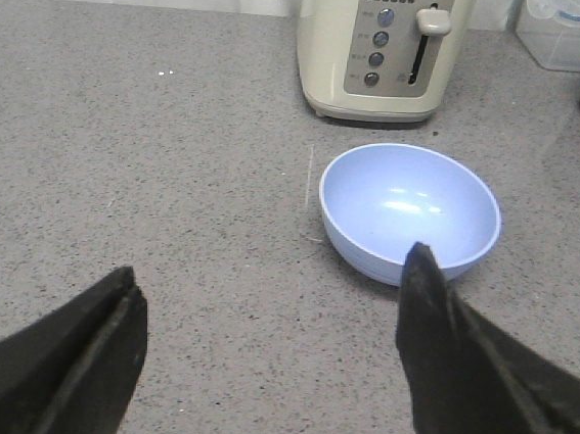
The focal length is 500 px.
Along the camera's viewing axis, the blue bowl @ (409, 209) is 43.0 cm out.
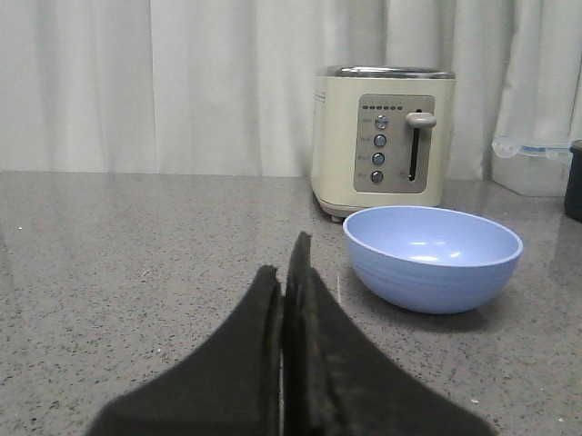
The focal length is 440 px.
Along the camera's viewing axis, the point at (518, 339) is 30.8 cm out.
